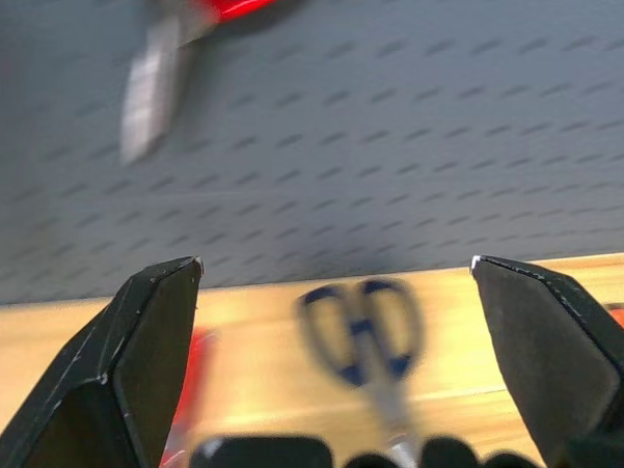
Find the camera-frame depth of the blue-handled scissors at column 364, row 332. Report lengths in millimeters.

279 mm or so.

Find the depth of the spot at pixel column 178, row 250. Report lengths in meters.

I'd estimate 0.285 m.

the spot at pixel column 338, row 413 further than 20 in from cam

no

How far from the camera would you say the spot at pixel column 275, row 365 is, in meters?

0.265 m from the camera.

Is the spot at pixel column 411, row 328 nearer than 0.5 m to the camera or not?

yes

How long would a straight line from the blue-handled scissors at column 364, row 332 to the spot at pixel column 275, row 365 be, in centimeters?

I get 6.4 cm.

